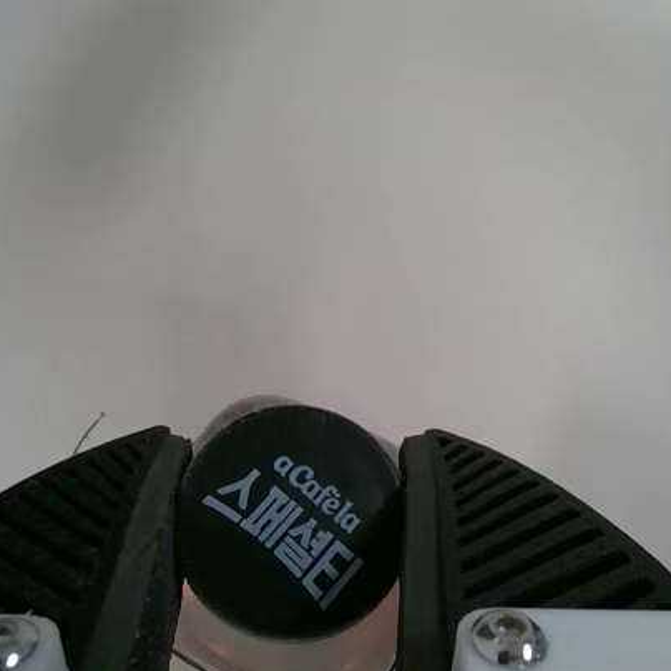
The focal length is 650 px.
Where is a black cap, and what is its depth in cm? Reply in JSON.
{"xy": [291, 505], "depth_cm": 10.7}
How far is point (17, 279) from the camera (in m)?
0.299
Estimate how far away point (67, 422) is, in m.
0.279
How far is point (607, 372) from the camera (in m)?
0.304
